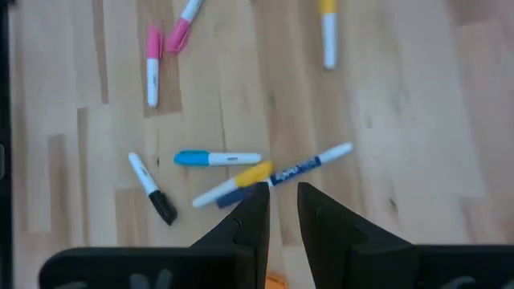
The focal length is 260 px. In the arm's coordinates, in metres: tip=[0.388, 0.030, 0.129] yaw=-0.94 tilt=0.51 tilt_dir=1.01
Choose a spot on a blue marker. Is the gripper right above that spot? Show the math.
Blue marker: at (188, 157)
Going straight down, the gripper lands at: (299, 181)
Gap right in the image ≈ -0.108 m
Gap up in the image ≈ 0.024 m
Image right, in the arm's axes = (cos(yaw), sin(yaw)) = (cos(-0.94), sin(-0.94)) = (0.590, -0.808)
Image up, in the arm's axes = (-sin(yaw), cos(yaw)) = (0.808, 0.590)
Move = gap right × image right + gap up × image up = -0.108 × (0.590, -0.808) + 0.024 × (0.808, 0.590) = (-0.044, 0.101) m
Goal = tip + move = (0.388, 0.030) + (-0.044, 0.101) = (0.344, 0.131) m
Distance to move = √((-0.044)² + 0.101²) = 0.110 m
Lined up (within 0.02 m)? 0.110 ≥ 0.02, so no
